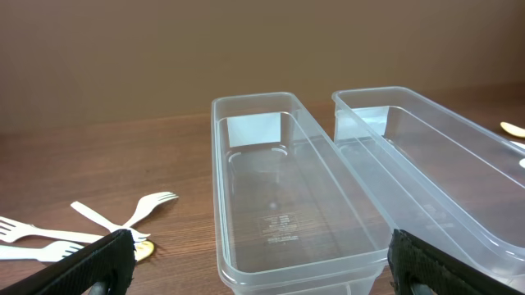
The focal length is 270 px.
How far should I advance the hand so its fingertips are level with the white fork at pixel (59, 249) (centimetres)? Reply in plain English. I'd say 13.9cm.
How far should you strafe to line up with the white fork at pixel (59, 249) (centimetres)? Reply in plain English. From here, 22.3cm left.
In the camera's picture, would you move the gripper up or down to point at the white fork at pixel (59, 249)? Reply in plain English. Go down.
